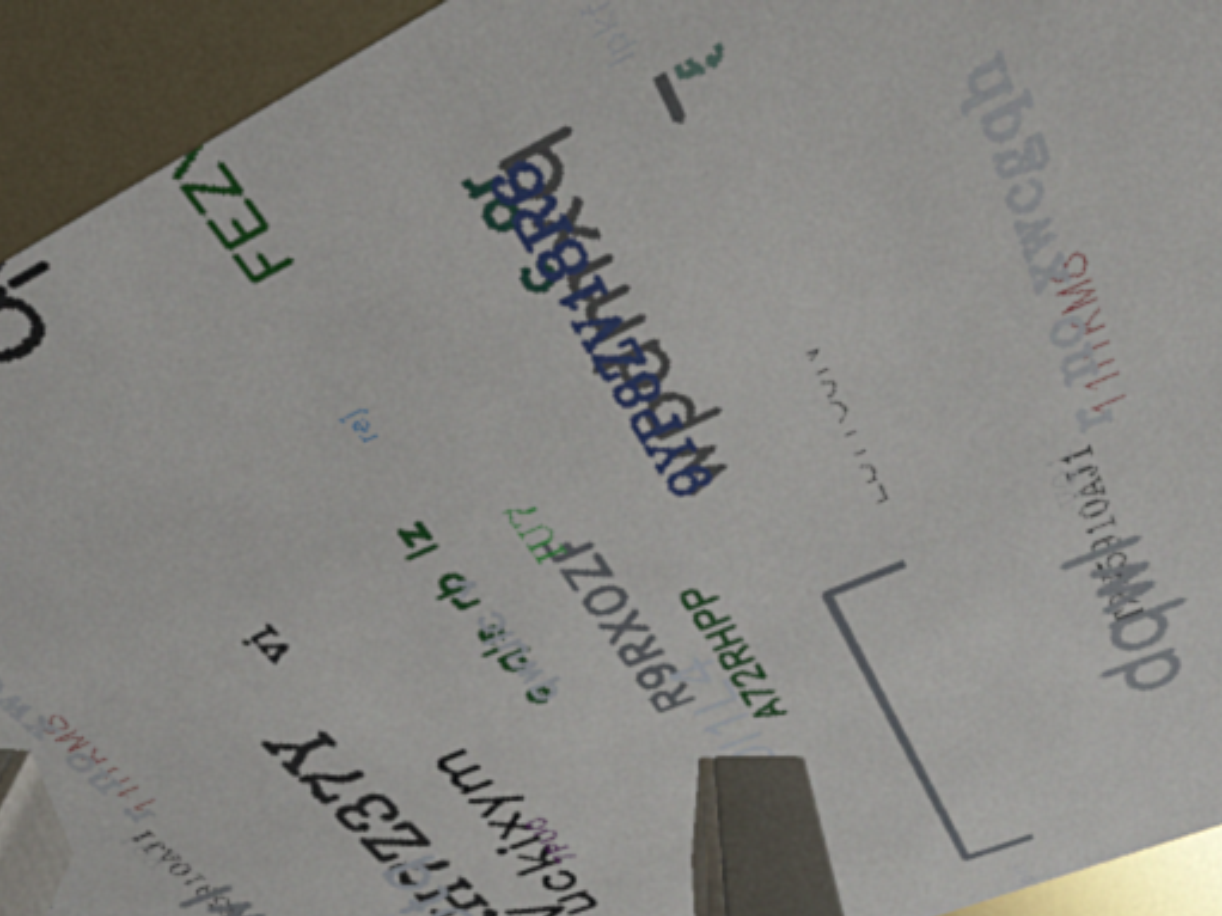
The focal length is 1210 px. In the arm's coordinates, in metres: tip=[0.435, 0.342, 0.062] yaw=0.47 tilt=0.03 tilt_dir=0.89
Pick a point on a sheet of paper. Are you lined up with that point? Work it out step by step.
Sheet of paper: pixel (620, 501)
Spot straight below the gripper: (453, 358)
Gap right in the picture ≈ 0.026 m
Gap up in the picture ≈ -0.027 m
Picture right, in the arm's axes = (cos(yaw), sin(yaw)) = (cos(0.47), sin(0.47)) = (0.892, 0.453)
Picture up, in the arm's axes = (-sin(yaw), cos(yaw)) = (-0.453, 0.892)
Move = gap right × picture right + gap up × picture up = 0.026 × (0.892, 0.453) + (-0.027) × (-0.453, 0.892) = (0.035, -0.012) m
Goal = tip + move = (0.435, 0.342) + (0.035, -0.012) = (0.470, 0.330) m
Distance to move = √(0.035² + (-0.012)²) = 0.037 m
Lined up (within 0.02 m)? 0.037 ≥ 0.02, so no
